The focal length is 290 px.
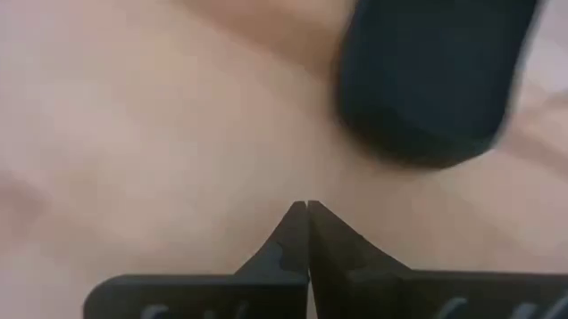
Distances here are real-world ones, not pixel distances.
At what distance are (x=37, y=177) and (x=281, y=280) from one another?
140 mm

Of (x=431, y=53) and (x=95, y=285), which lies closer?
(x=95, y=285)

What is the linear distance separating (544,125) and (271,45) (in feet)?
0.52

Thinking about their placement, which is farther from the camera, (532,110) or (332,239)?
(532,110)

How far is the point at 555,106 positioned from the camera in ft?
0.54

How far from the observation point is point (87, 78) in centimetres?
13.8

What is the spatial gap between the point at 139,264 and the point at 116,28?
117 millimetres

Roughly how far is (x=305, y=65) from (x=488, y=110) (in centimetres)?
9.9

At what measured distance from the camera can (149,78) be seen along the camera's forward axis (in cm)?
14.1

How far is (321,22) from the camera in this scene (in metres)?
0.16

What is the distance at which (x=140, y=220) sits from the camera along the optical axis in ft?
0.41

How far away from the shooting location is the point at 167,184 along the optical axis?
13.0 cm

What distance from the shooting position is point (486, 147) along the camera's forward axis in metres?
0.15

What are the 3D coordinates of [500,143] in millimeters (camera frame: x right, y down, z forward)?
(116, -8, 155)

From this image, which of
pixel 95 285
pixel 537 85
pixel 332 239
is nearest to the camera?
pixel 332 239

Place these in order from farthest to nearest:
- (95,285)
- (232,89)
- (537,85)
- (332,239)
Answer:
(537,85), (232,89), (95,285), (332,239)

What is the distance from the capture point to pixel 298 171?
0.454 ft

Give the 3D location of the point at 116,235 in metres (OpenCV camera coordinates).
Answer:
(-0.072, 0.033, 0.122)

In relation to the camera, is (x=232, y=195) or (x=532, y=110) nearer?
(x=232, y=195)

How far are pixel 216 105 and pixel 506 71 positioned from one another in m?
0.16

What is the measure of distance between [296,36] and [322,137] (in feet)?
0.19

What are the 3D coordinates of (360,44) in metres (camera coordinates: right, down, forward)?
(0.039, -0.058, 0.148)

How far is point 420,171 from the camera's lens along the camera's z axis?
14.6 centimetres
